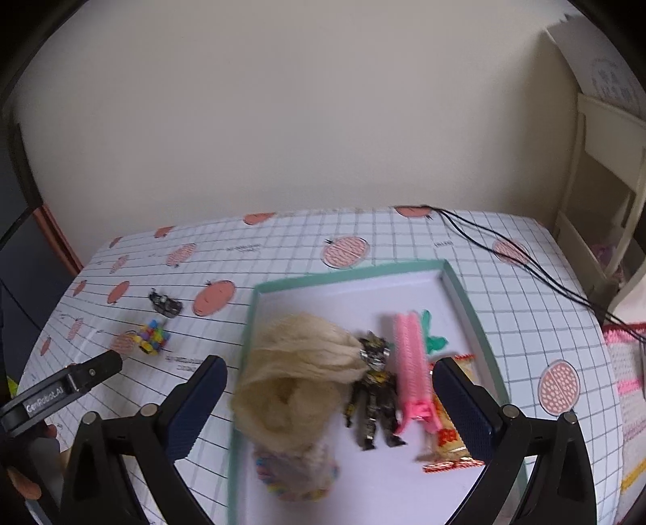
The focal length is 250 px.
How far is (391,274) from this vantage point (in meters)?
0.284

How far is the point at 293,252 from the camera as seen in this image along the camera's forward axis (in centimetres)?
37.1

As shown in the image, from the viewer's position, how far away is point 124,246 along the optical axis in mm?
544

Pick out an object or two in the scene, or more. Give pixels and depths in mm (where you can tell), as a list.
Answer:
- snack packet [446,440]: 145 mm
- yellow multicoloured block toy [152,337]: 260 mm
- black toy car [164,303]: 296 mm
- shallow green-rimmed tray [351,274]: 284 mm
- knitted pink cloth [630,388]
- colourful bead band [295,481]

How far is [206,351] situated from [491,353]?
30.5cm

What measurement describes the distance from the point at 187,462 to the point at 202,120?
1.849 ft

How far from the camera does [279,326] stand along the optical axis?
0.209m

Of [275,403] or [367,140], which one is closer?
[275,403]

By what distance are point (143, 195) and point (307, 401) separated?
69.8cm

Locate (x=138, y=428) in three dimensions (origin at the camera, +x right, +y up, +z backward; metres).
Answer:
(-0.058, -0.044, -0.050)

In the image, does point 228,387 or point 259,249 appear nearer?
point 228,387

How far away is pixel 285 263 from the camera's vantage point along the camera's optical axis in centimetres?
35.5

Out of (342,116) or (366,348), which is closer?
(366,348)

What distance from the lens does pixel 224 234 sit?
447 mm

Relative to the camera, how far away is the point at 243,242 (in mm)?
415

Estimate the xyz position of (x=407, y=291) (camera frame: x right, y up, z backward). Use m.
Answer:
(0.093, -0.008, -0.281)

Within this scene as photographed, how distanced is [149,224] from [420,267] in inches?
28.40

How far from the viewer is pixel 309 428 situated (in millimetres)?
145
